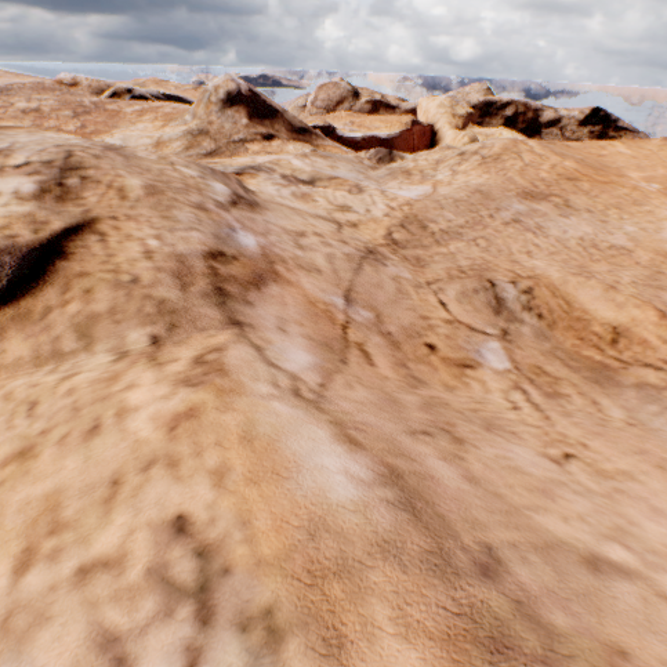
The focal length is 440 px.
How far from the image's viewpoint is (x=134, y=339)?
3.86 m

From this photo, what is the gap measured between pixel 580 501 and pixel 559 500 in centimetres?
19

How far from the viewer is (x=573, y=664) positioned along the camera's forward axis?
153 cm

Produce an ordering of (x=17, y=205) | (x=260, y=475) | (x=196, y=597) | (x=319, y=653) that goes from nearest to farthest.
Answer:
(x=319, y=653) < (x=196, y=597) < (x=260, y=475) < (x=17, y=205)

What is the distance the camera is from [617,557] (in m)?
2.20

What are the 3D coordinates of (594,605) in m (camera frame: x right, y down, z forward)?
(1.10, 1.14, 1.86)

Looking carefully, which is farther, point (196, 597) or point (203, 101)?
point (203, 101)

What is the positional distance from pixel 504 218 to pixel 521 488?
25.1 ft

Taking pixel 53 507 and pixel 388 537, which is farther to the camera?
pixel 53 507

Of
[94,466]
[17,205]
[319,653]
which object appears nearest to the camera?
[319,653]

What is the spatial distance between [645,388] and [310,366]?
4357 millimetres

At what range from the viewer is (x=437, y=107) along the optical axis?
43926 millimetres

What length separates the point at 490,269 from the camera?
7452 millimetres

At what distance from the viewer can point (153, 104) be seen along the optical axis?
23848mm

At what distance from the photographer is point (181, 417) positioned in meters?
2.56

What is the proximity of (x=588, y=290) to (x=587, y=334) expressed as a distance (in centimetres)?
105

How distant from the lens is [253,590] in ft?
6.07

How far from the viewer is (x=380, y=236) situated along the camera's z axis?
8171 millimetres

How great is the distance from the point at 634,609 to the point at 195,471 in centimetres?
209

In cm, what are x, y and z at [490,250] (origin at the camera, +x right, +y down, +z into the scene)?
(289, -152, 813)

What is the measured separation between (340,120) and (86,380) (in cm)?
4122

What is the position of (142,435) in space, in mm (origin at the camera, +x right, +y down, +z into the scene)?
(-1099, 589, 2543)

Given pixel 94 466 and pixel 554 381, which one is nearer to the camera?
pixel 94 466
